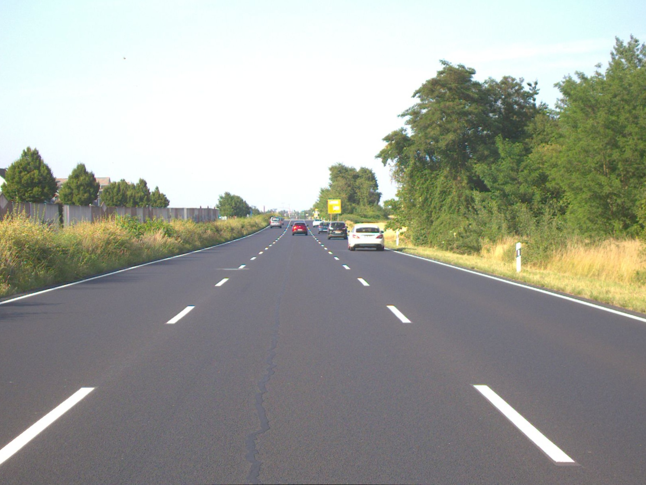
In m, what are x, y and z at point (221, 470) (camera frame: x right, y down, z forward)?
(-0.62, 1.37, 8.38)

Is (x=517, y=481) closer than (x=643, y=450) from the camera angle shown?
Yes

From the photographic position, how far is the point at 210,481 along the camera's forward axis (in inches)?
317

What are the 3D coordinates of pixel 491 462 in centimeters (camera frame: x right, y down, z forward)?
(106, 138, 874)

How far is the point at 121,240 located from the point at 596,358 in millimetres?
33919

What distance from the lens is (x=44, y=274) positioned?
1224 inches

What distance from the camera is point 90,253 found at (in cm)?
4168

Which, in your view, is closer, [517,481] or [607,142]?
[517,481]

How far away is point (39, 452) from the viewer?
910 centimetres

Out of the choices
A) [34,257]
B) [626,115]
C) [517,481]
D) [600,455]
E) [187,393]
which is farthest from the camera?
[626,115]

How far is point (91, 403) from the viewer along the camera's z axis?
11.4 m

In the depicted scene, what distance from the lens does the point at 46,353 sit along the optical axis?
15.9m

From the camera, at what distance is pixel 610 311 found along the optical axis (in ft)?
76.8

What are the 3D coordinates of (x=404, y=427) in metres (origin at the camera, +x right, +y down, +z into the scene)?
(0.60, 1.34, 10.08)

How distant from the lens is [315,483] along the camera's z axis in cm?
794

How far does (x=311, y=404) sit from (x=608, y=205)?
58802 millimetres

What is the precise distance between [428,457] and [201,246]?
66.3 meters

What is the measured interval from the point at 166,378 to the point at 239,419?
2684 millimetres

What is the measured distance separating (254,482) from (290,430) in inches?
79.8

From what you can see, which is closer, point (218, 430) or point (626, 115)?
point (218, 430)

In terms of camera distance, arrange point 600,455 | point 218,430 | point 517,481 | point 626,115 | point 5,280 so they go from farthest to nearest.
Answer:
point 626,115, point 5,280, point 218,430, point 600,455, point 517,481

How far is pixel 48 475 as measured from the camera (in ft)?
27.0

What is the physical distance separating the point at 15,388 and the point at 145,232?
46.0 m
